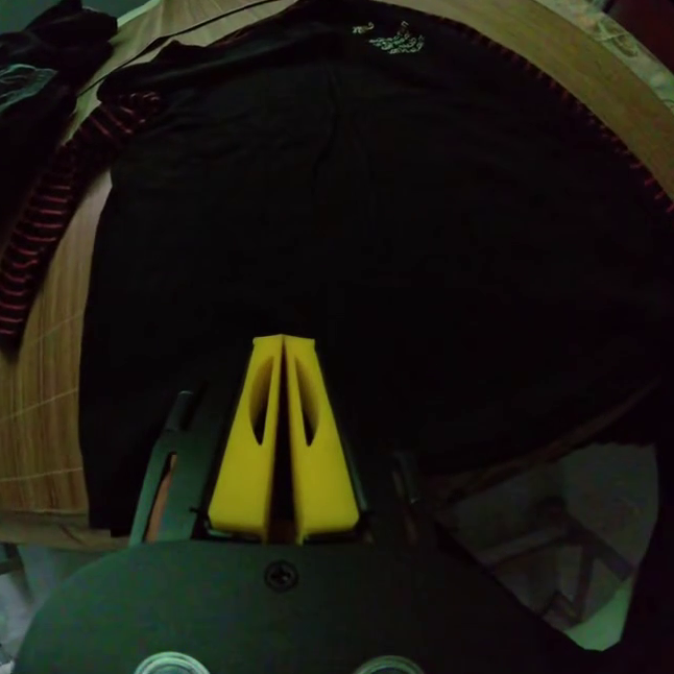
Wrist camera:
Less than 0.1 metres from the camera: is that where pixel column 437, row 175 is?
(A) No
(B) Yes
(A)
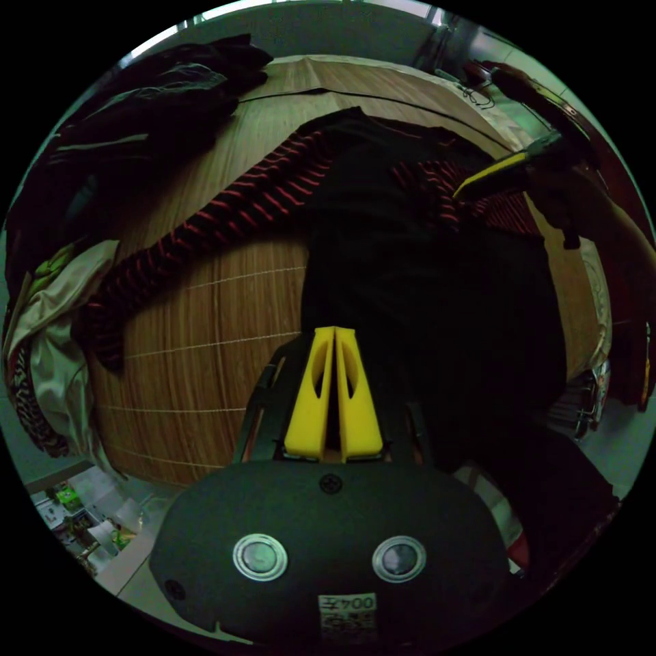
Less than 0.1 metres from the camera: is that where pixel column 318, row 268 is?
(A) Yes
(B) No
(B)
